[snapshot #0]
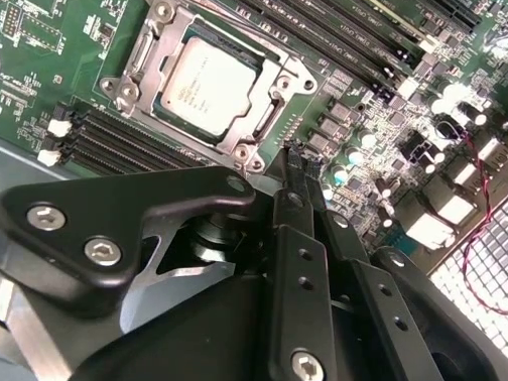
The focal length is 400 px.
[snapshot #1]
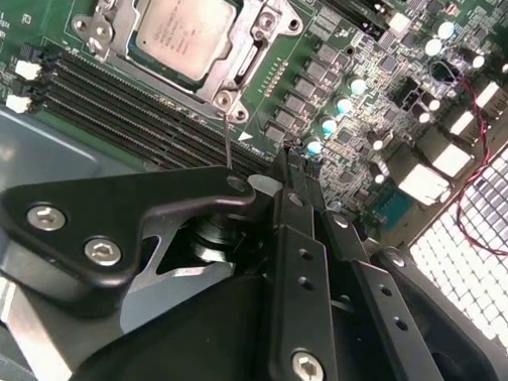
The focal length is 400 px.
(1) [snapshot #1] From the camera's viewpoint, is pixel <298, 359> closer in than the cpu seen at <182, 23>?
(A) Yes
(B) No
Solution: (A) Yes
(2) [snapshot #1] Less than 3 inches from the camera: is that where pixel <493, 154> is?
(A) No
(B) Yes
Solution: (A) No
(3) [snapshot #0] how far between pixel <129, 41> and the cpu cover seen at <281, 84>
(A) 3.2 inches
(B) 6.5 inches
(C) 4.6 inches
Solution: (A) 3.2 inches
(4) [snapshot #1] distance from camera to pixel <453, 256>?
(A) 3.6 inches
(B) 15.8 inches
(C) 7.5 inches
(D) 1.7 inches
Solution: (C) 7.5 inches
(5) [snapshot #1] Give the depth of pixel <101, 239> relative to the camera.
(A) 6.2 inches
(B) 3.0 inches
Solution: (B) 3.0 inches
